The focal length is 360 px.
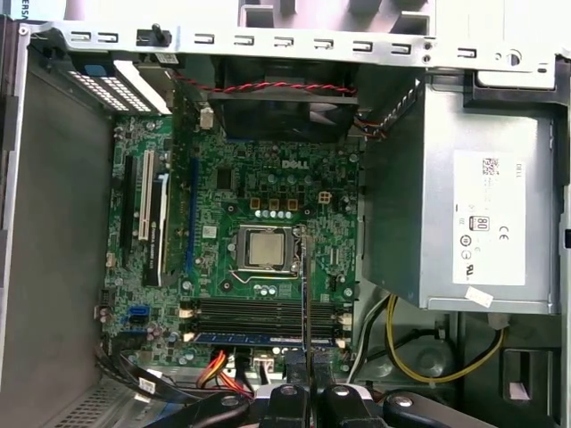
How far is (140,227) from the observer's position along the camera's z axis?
0.330 m

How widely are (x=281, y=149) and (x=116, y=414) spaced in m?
0.271

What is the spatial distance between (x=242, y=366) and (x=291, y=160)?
198 mm

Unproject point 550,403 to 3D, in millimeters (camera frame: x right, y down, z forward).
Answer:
(152, 106, 201)

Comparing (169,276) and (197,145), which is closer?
(169,276)

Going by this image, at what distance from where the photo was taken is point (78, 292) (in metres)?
0.305

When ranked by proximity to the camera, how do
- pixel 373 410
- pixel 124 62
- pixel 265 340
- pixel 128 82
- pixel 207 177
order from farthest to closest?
pixel 207 177 > pixel 265 340 > pixel 128 82 > pixel 124 62 > pixel 373 410

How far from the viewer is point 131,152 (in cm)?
34.8

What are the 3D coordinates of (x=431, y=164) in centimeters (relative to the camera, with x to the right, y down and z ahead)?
(8.7, -3.1, 20.9)

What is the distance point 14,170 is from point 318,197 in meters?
0.239

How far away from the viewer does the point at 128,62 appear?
0.786ft

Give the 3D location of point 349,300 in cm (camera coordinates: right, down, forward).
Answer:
(6.4, 8.0, 34.4)

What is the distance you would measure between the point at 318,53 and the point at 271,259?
19.7 cm

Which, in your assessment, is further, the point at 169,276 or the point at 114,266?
the point at 114,266

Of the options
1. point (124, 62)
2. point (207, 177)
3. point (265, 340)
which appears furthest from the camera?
point (207, 177)

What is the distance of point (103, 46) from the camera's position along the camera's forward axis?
0.194 m

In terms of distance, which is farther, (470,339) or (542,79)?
(470,339)

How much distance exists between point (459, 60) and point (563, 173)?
0.291ft

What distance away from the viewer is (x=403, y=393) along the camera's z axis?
0.105 meters

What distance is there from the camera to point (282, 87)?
0.206m

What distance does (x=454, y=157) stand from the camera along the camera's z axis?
0.208 meters

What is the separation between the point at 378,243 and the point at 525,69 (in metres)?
0.157

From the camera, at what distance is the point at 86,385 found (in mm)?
321
